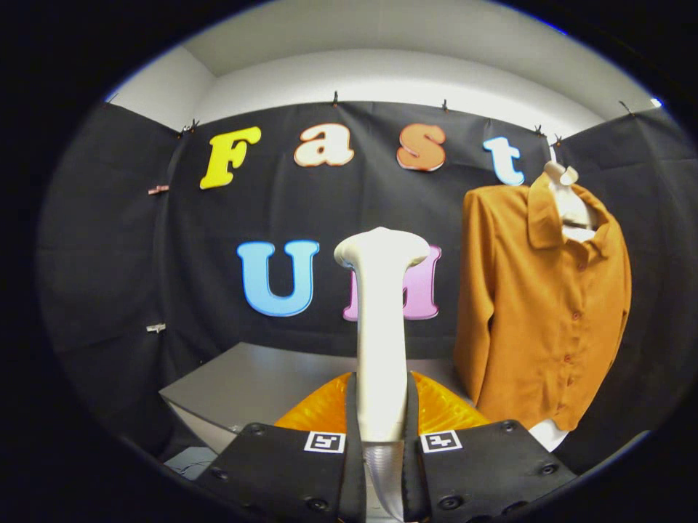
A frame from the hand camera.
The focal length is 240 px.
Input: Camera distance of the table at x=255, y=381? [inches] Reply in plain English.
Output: Roughly 15.0 in.
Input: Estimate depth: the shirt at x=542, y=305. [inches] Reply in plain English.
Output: Looks like 11.5 in.
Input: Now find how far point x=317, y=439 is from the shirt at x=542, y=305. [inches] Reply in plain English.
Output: It's about 16.0 in.
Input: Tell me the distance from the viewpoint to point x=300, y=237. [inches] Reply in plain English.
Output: It's roughly 34.1 in from the lens.
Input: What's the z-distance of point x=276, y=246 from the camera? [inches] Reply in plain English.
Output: It's 33.9 in away.
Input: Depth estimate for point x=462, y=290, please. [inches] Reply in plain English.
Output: About 14.7 in.
